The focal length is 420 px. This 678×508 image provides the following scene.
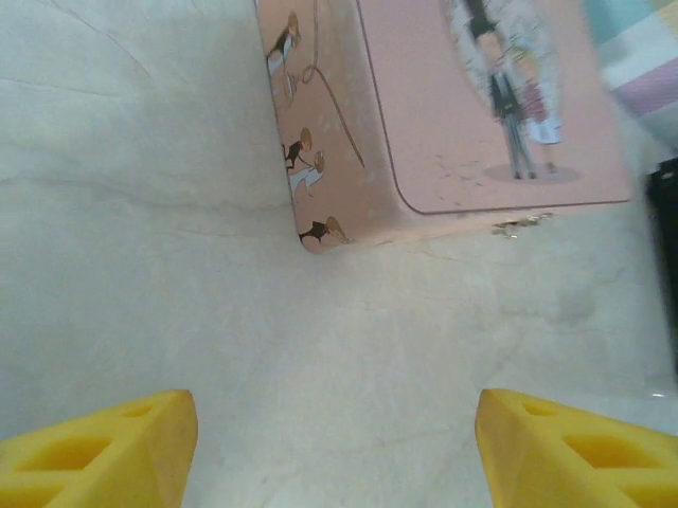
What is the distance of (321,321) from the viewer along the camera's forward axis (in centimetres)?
23.9

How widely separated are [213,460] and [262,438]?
0.025 metres

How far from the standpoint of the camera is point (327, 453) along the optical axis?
0.225m

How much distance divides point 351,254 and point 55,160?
16.0 centimetres

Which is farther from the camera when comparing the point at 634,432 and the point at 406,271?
the point at 406,271

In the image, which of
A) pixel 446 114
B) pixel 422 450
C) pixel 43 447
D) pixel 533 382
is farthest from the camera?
pixel 533 382

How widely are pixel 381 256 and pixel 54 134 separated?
0.187 metres

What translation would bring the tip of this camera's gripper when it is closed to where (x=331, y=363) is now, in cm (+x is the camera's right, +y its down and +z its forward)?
(-0.2, 2.6, 14.4)

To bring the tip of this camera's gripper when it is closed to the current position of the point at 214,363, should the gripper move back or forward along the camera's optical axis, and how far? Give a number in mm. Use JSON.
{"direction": "forward", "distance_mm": 108}

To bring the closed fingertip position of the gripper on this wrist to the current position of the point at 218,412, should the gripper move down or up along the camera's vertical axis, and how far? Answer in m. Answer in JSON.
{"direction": "down", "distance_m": 0.040}

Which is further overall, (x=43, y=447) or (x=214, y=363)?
(x=214, y=363)

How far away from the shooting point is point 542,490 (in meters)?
0.066

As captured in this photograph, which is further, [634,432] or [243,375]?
[243,375]

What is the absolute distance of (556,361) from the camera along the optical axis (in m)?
0.362

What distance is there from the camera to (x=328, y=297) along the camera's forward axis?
244mm

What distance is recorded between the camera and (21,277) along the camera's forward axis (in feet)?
0.543

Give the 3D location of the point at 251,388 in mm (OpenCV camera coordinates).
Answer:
(-41, 67, 209)

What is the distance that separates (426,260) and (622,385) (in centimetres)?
29.1

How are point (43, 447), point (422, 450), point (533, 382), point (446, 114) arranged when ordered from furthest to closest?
1. point (533, 382)
2. point (422, 450)
3. point (446, 114)
4. point (43, 447)

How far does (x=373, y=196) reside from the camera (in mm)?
182

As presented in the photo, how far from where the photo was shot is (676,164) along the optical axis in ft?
1.681

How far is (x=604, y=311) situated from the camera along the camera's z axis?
16.79 inches

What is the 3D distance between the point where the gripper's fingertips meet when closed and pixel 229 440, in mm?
129

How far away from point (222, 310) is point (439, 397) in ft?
0.522

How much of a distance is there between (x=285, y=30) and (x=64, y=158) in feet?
0.430

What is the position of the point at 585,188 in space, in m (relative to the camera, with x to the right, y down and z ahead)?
(0.161, -0.042, 0.263)

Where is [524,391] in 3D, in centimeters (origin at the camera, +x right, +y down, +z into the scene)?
(15.3, 10.9, 33.0)
